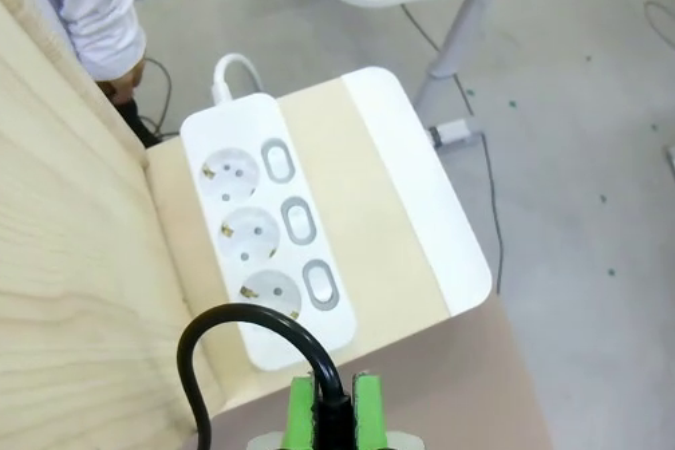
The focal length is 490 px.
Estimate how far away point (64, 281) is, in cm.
14.2
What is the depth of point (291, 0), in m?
1.45
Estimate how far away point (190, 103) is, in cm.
137.5
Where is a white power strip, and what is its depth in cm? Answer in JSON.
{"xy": [267, 235], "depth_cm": 29.5}
